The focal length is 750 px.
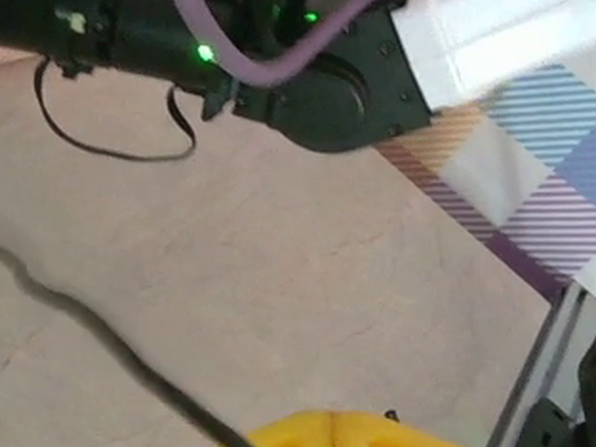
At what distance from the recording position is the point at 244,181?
1.937 feet

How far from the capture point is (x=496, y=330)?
629 millimetres

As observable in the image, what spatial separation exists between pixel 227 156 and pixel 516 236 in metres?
0.34

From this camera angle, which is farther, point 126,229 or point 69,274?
point 126,229

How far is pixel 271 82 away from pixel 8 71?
318 millimetres

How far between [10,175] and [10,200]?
0.070 ft

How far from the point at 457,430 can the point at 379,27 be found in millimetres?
324

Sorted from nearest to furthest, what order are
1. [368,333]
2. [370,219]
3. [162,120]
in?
1. [368,333]
2. [162,120]
3. [370,219]

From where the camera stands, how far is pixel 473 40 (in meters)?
0.29

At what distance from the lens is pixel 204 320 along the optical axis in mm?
470

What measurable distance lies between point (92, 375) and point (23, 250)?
0.289 ft

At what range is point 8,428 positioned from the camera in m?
0.36

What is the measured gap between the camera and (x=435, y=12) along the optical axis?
0.940 feet

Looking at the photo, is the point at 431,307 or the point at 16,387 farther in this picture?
the point at 431,307

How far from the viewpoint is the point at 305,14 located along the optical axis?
318 mm

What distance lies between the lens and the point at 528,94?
0.72 meters

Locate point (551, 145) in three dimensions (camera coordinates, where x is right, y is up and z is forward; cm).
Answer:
(25.2, 7.8, 73.1)

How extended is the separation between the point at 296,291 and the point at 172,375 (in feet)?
0.42

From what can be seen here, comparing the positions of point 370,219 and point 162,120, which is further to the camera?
point 370,219

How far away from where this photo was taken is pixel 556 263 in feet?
2.52

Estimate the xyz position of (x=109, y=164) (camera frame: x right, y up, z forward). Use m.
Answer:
(-0.131, 0.042, 0.525)

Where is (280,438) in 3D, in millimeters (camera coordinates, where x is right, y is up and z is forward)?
(-2, -24, 85)

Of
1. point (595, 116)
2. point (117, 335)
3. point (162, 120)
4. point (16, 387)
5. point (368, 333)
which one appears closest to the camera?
point (16, 387)
